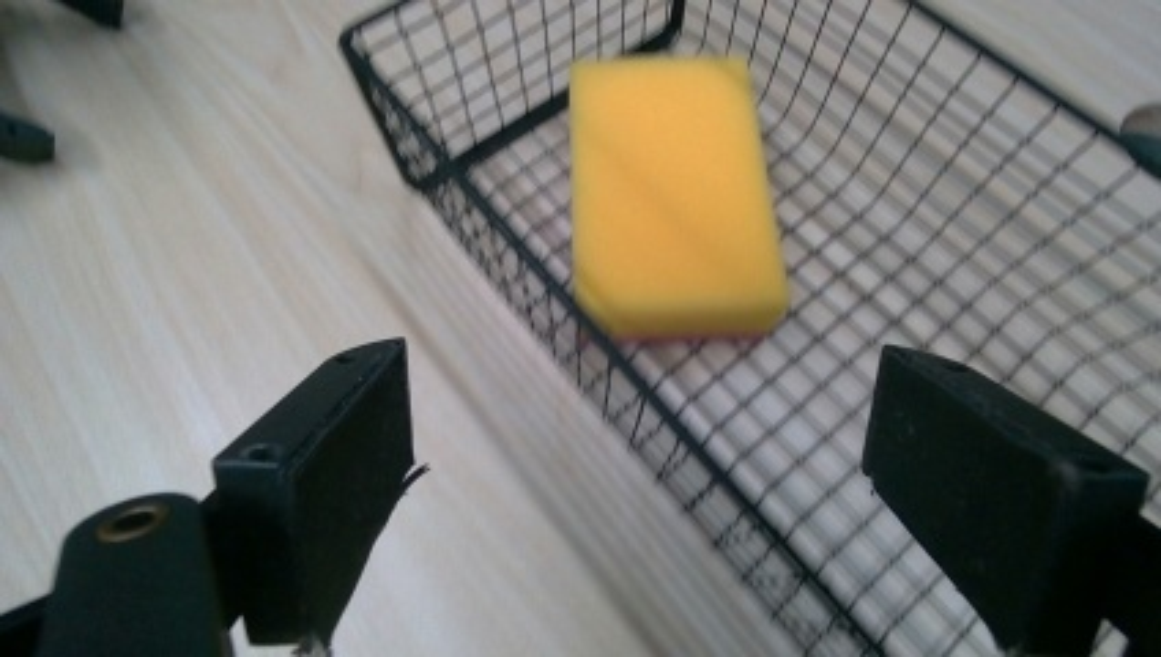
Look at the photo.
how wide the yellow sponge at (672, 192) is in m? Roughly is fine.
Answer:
0.07 m.
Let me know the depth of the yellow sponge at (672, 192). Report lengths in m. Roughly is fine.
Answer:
0.20 m.
